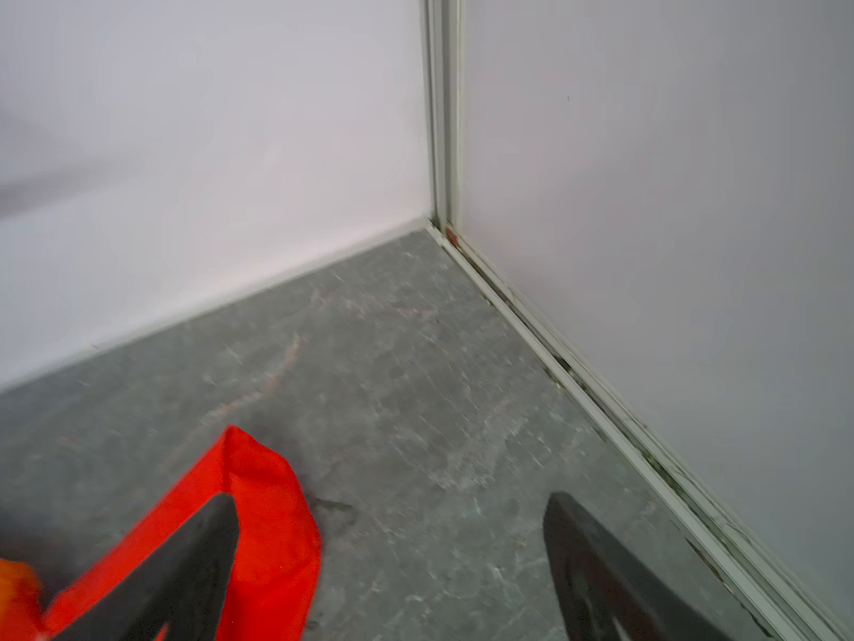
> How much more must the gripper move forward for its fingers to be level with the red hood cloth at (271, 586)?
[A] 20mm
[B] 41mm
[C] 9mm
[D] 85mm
[D]
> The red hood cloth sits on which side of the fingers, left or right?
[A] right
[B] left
[B]
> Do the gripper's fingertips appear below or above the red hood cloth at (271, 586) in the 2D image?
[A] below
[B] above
[B]
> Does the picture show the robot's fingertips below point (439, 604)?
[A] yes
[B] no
[B]
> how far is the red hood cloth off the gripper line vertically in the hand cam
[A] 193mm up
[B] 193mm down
[B]
